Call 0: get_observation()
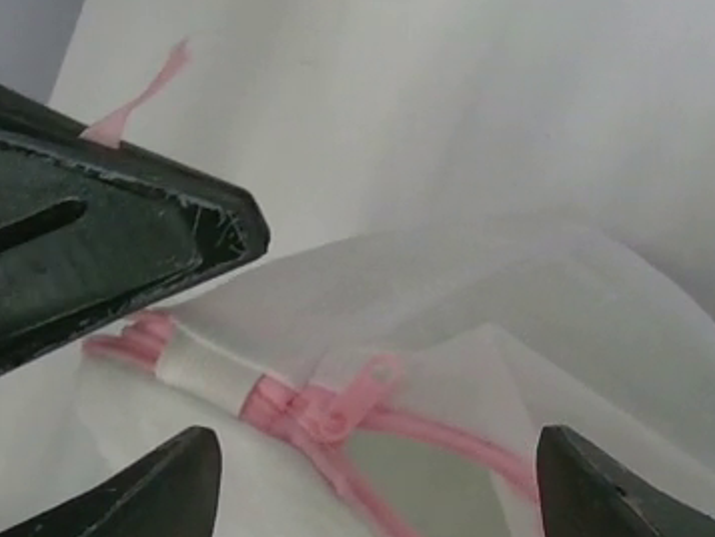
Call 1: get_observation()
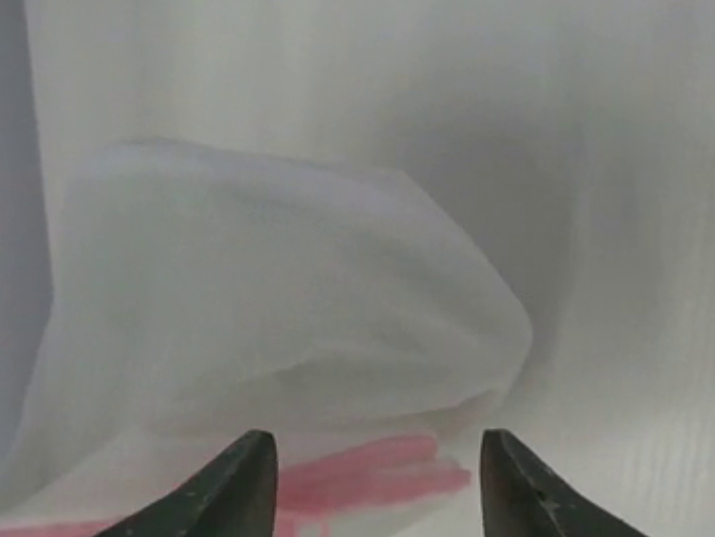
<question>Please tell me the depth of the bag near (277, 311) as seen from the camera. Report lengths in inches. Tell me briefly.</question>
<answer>The camera sees the bag near (277, 311) at a depth of 7.5 inches.</answer>
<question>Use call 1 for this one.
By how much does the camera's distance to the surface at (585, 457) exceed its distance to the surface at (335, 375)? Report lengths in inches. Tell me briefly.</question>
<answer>Measured from the camera, the surface at (585, 457) sits behind the surface at (335, 375) by 2.1 inches.</answer>
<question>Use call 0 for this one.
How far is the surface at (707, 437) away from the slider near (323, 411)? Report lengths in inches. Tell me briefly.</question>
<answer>The Euclidean distance from the surface at (707, 437) to the slider near (323, 411) measures 4.6 inches.</answer>
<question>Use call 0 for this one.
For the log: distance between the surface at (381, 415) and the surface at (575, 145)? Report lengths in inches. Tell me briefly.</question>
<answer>Going straight from the surface at (381, 415) to the surface at (575, 145) covers 7.0 inches.</answer>
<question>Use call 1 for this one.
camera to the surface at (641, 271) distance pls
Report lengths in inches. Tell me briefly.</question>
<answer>From where the picture was taken, the surface at (641, 271) is about 8.8 inches away.</answer>
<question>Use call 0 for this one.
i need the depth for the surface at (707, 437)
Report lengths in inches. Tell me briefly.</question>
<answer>The distance between the lens and the surface at (707, 437) is 8.3 inches.</answer>
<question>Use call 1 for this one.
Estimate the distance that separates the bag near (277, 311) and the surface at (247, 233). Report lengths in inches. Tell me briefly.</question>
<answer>The real-world distance between the bag near (277, 311) and the surface at (247, 233) is approximately 0.8 inches.</answer>
